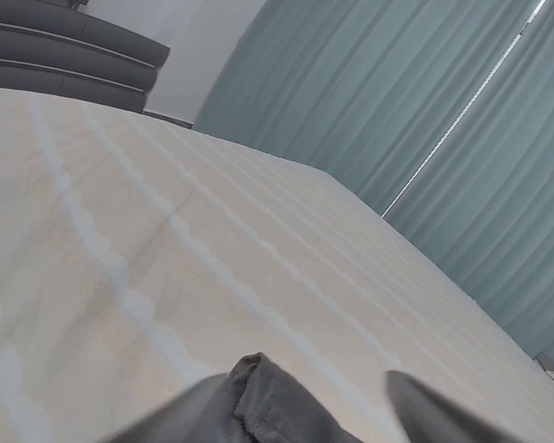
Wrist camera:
> Would you say pixel <537, 269> or pixel <194, 307> is farther from the camera?
(A) pixel <194, 307> (B) pixel <537, 269>
B
> I'd like the distance from the camera to pixel <357, 131>.
(A) 138 cm (B) 84 cm
A
> ok so pixel <503, 349> and pixel <507, 316>, which one is further away from the camera in this shot
(A) pixel <503, 349> (B) pixel <507, 316>
B
> Estimate depth: pixel <446, 146>.
(A) 247 cm (B) 113 cm
B
